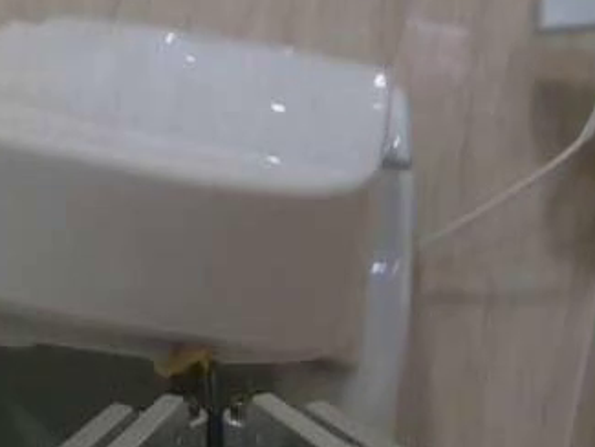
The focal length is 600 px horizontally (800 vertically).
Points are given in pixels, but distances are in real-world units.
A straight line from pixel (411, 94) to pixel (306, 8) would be 163 millimetres long.
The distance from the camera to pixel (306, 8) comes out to 817 millimetres.
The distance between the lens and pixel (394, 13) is 811 millimetres.
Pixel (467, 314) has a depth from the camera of 774 millimetres.
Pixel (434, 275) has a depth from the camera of 784 millimetres.
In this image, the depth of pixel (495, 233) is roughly 774 millimetres.
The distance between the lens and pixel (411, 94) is 812 millimetres.
